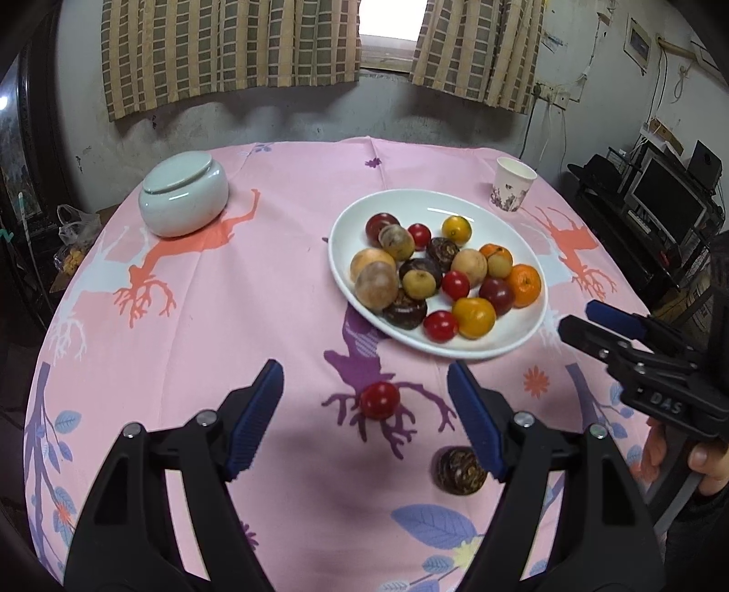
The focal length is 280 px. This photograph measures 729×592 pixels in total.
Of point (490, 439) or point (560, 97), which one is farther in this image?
point (560, 97)

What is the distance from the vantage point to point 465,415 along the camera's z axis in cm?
9.2

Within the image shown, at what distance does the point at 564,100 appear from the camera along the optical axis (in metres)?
0.786

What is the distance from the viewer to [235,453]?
0.210ft

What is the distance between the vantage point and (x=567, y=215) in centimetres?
44.1

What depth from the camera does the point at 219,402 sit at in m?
0.195

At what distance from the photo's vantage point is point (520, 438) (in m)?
0.066

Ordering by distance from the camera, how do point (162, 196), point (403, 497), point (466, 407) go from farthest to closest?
point (162, 196)
point (403, 497)
point (466, 407)

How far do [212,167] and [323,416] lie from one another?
1.106 ft

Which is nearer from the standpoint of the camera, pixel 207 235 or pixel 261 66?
pixel 207 235

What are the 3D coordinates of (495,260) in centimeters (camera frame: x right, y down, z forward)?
(13.7, -3.1, 26.9)

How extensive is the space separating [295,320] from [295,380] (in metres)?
0.060

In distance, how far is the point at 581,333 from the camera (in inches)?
5.14

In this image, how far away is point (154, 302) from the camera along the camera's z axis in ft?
0.801

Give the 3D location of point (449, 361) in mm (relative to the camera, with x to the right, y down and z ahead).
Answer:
(79, 67, 244)

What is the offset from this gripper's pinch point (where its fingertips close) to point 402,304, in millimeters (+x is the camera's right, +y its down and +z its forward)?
(34, -21, 113)

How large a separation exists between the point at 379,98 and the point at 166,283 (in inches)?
35.70

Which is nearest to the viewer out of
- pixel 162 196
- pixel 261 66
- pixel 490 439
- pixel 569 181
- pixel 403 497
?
pixel 490 439

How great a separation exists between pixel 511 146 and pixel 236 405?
1.308 m

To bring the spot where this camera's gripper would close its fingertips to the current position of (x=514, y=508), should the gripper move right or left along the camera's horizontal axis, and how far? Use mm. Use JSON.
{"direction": "right", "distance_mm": 34}

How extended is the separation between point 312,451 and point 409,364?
0.111m

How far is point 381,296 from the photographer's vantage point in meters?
0.225

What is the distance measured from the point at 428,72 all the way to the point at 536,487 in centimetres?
97.0

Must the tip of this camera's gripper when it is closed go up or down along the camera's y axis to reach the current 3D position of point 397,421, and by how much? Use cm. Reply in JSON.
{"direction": "down", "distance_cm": 7.1}

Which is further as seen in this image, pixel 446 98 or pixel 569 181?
pixel 569 181

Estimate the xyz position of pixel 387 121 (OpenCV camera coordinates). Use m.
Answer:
(0.085, -0.613, 0.891)

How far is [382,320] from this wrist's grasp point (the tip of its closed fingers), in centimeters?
11.9
